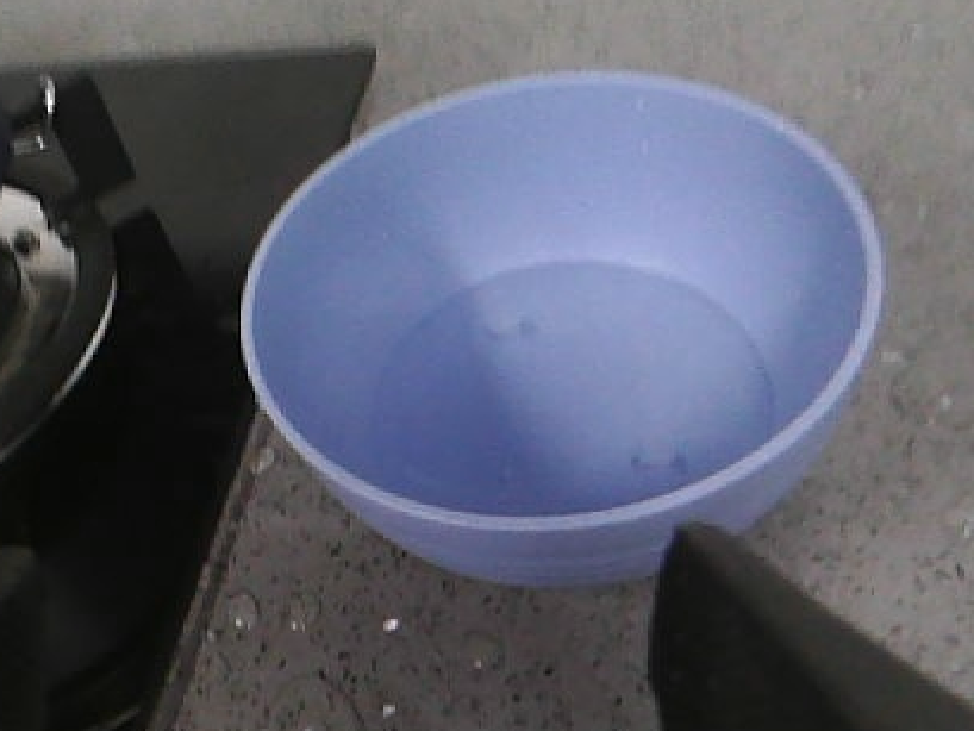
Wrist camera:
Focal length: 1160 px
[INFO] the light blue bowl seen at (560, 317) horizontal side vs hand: right
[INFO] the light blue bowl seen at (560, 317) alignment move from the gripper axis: right: 63 mm, down: 53 mm
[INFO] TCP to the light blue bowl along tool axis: 219 mm
